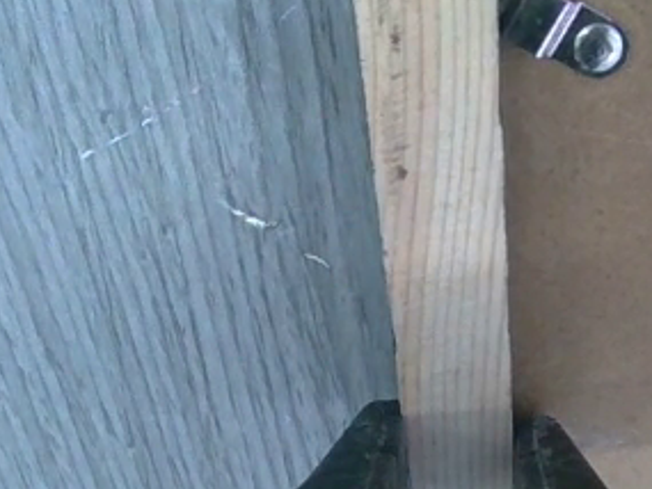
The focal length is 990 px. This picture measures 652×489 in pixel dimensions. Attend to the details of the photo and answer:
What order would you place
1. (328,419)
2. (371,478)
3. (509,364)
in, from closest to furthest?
(371,478) → (509,364) → (328,419)

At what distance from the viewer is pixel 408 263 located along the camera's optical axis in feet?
0.410

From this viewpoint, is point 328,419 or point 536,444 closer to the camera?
point 536,444

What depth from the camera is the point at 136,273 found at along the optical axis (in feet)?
0.486

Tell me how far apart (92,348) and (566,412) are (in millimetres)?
72

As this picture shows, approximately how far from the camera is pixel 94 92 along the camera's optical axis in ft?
0.444

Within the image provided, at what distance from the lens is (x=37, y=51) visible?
0.133m

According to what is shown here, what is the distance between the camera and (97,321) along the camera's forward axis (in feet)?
0.500

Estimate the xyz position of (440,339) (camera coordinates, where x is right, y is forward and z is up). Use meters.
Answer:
(0.016, 0.131, -0.013)

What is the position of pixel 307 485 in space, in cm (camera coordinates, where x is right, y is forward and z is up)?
(-0.2, 11.0, -2.7)

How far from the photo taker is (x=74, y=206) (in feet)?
0.471

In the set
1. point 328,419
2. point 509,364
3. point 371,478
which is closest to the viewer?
point 371,478

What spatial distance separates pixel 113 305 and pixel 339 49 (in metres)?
0.052

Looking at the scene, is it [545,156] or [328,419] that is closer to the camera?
[545,156]

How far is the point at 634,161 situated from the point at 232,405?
0.241ft

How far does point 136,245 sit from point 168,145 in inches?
0.65

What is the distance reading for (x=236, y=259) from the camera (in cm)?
14.6

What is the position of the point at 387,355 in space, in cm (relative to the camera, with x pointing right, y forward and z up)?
(1.0, 15.1, -1.7)

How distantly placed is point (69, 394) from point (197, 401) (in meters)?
0.019

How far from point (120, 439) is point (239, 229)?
0.044m

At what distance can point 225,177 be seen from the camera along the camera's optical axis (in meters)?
0.140

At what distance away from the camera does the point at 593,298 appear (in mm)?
135
